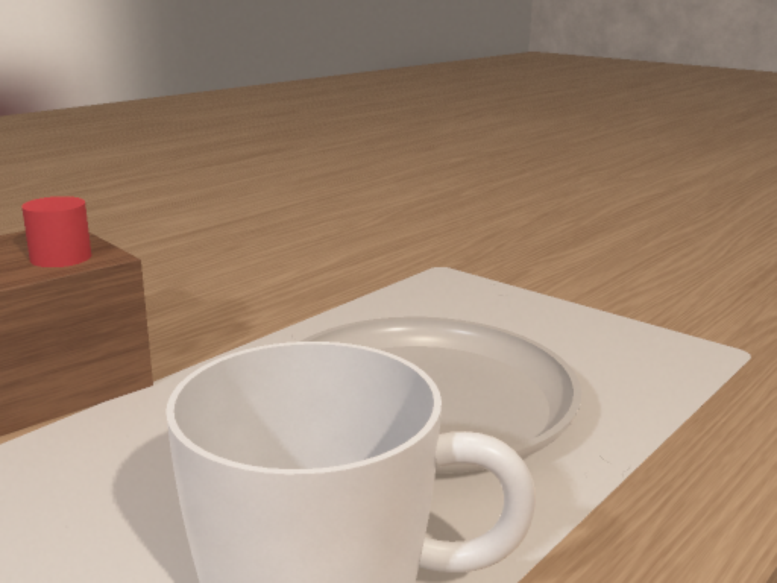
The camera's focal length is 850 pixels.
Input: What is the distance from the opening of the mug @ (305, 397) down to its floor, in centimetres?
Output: 6.6 centimeters
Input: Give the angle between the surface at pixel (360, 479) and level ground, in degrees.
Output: 89 degrees
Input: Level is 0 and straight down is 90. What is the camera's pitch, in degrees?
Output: 21 degrees
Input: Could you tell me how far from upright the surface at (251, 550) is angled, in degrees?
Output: 5 degrees
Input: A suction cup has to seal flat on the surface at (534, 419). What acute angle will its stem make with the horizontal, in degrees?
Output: 90 degrees
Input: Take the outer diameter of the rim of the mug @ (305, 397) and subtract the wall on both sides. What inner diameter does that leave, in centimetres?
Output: 8.1 centimeters
